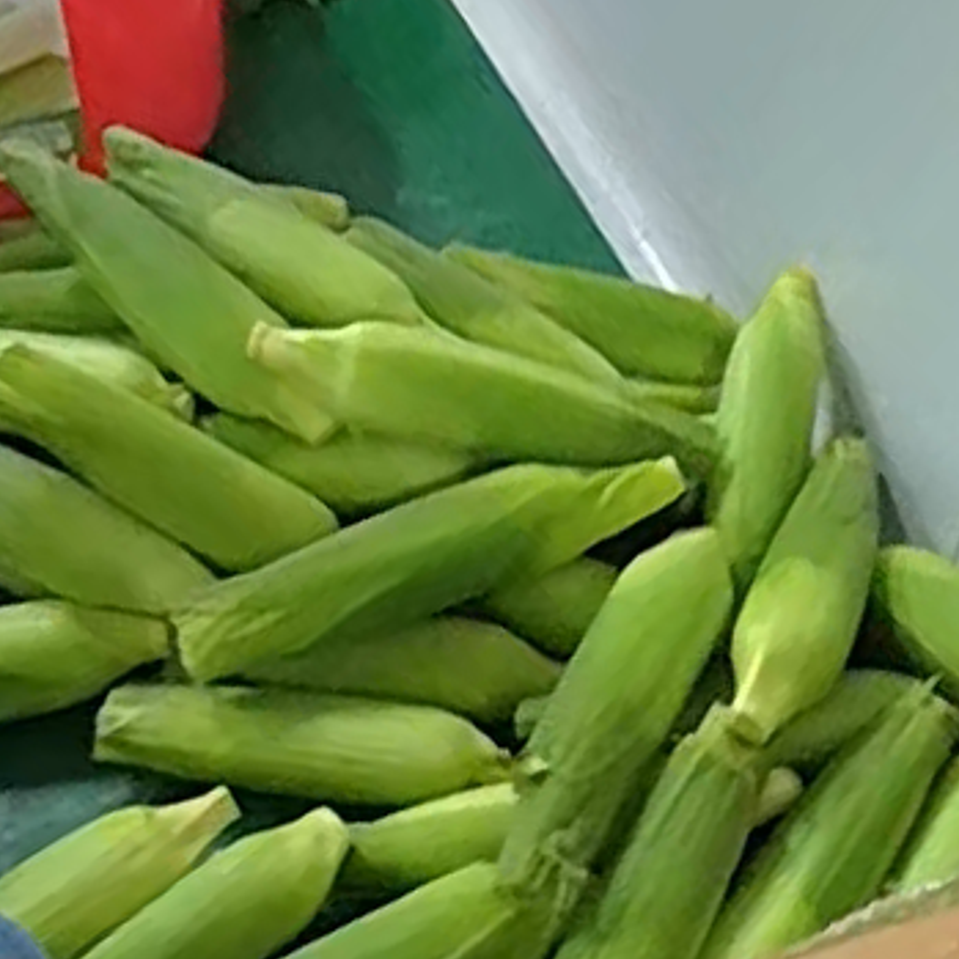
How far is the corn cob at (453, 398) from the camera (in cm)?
83.2
